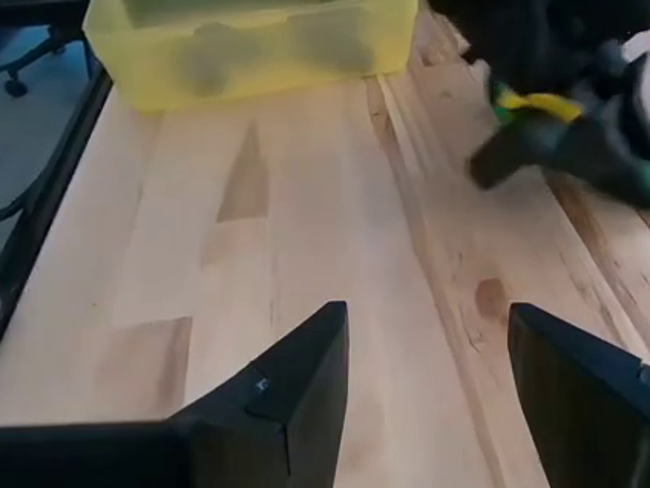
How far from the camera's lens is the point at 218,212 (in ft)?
1.061

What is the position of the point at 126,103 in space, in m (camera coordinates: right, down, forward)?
(-0.160, -0.115, 0.429)

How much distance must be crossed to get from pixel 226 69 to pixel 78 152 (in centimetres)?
12.3

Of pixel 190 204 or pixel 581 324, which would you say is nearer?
pixel 581 324

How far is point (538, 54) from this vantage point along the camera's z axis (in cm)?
25.7

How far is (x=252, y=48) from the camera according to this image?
391 millimetres

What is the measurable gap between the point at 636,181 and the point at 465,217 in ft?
0.340

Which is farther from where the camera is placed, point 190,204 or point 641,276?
point 190,204

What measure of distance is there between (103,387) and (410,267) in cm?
16.0

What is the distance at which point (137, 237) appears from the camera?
0.316m

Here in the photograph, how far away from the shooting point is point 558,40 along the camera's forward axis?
25.4 cm

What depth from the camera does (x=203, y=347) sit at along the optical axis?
255mm

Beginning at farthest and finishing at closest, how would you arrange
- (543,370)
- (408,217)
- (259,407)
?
(408,217)
(543,370)
(259,407)

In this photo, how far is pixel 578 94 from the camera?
0.261m

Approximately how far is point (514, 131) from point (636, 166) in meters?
0.094

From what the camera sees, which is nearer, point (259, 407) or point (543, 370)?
point (259, 407)

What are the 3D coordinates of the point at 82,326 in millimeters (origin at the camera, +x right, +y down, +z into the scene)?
(-122, 42, 273)

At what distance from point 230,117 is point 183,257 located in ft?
0.482

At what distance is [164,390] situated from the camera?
241 millimetres

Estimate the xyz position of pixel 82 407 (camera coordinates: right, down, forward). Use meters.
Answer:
(-0.108, 0.073, 0.241)

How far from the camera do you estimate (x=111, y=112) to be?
0.422 metres

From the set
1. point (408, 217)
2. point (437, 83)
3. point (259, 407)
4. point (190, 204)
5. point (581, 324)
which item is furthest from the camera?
point (437, 83)
